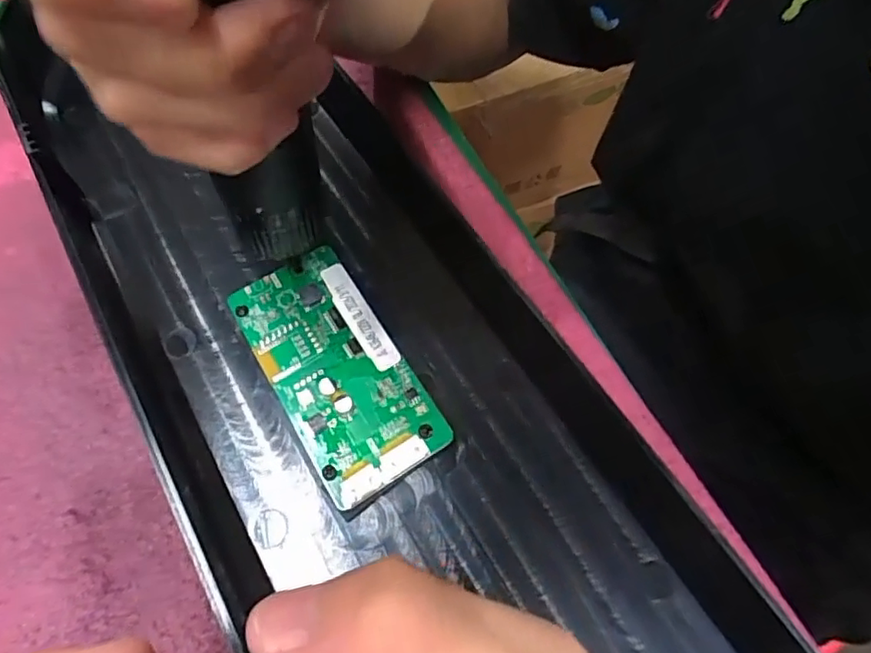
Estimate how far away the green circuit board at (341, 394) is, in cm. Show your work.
Endpoints: (268, 273), (401, 478)
Actual size ~ 9.4 cm
Size in pixels = sqrt((401 - 268)**2 + (478 - 273)**2) = 244 px
Focal length ~ 600 px
Depth = focal length * actual size / size in pixels = 600 * 9.4 / 244 = 23.1 cm
